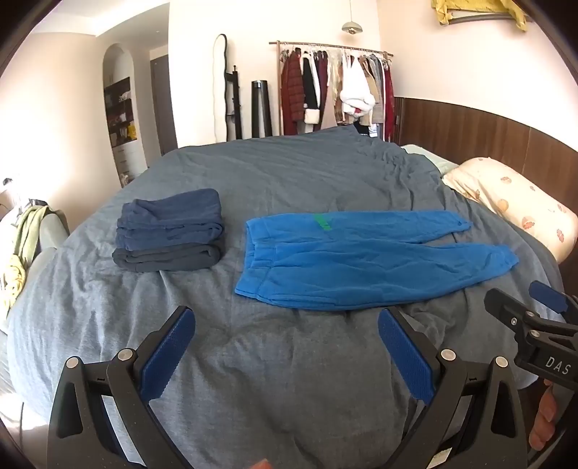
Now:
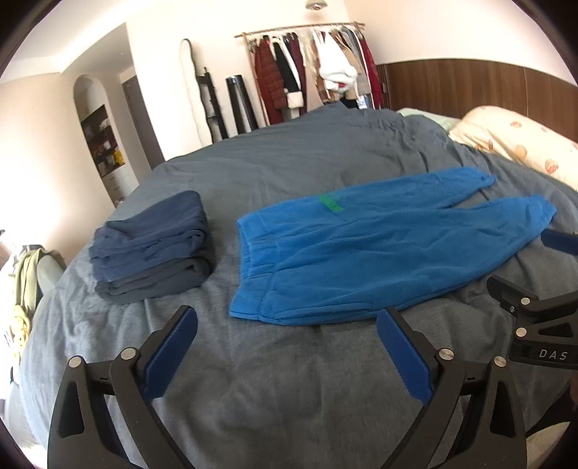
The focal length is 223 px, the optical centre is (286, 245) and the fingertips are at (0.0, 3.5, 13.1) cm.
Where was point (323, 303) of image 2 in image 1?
[303, 294]
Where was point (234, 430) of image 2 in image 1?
[229, 369]
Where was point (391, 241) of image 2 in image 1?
[362, 260]
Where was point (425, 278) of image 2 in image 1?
[380, 291]
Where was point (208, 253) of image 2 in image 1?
[220, 243]
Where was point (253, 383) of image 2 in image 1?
[248, 337]
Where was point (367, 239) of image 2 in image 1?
[344, 256]
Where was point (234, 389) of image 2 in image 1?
[234, 340]
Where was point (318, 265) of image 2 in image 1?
[304, 268]
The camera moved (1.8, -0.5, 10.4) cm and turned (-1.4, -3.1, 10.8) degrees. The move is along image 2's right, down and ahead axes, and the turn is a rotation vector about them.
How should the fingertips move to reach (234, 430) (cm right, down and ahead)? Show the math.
Same point in image 1: (229, 369)
Lens distortion: too large to triangulate
Estimated depth: about 13.8 cm
Right of the camera: about -4.5 cm
Down from the camera: about 15.8 cm
From the fingertips = (right, down, depth) - fingertips = (-4.5, 15.8, 13.8) - (0.0, 3.5, 13.1) = (-4.5, 12.3, 0.7) cm
Would closing now pinch that exact spot? no
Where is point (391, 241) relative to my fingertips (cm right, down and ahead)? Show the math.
Same point in image 1: (362, 260)
Lens distortion: too large to triangulate
Estimated depth: about 28.2 cm
Right of the camera: about 14.4 cm
Down from the camera: about -0.6 cm
From the fingertips = (right, down, depth) - fingertips = (14.4, -0.6, 28.2) - (0.0, 3.5, 13.1) = (14.4, -4.1, 15.1) cm
Would closing now pinch that exact spot? no
